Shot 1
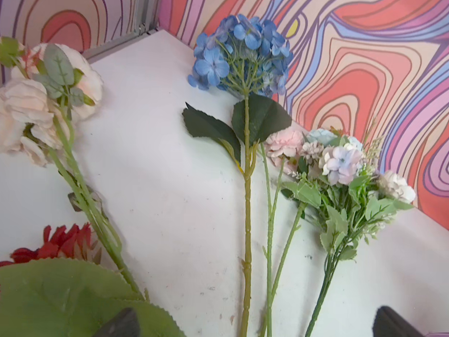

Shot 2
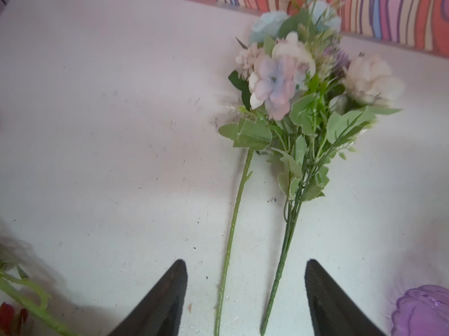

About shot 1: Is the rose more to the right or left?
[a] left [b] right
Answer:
a
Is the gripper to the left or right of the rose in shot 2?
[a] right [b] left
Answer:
b
